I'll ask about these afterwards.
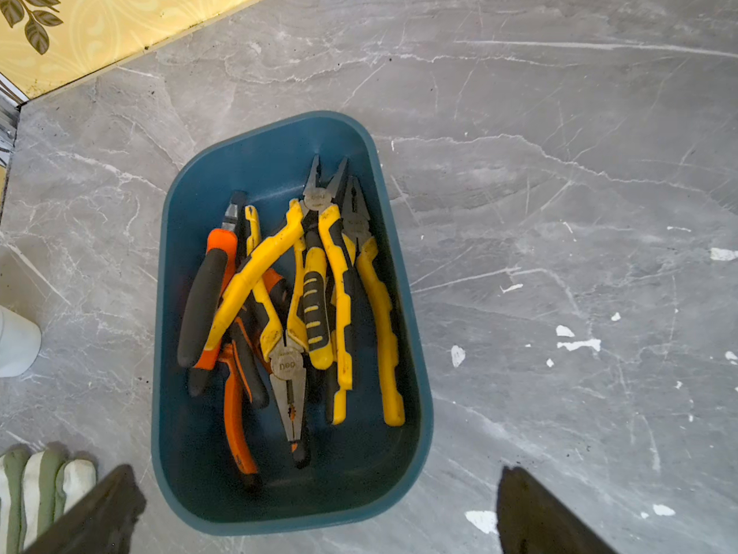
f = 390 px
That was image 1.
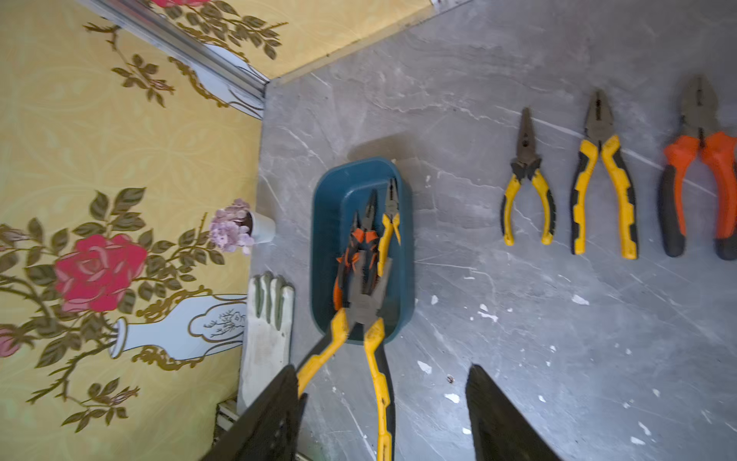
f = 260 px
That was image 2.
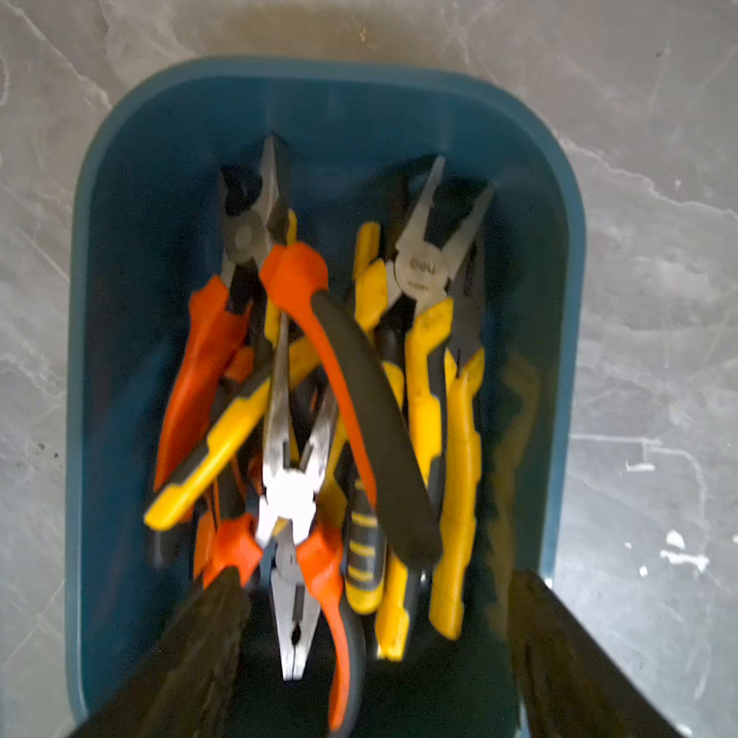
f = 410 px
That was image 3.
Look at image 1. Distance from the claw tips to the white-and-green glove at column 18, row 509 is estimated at 33.7 cm.
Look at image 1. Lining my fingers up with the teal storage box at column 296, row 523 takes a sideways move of 0.7 cm left.
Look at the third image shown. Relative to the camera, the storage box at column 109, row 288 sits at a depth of 14.4 cm.
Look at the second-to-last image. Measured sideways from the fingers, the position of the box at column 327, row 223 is 8.6 cm left.
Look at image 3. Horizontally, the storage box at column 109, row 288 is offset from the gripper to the left.
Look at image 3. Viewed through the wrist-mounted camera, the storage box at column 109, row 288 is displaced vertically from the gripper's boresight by 4.3 cm up.
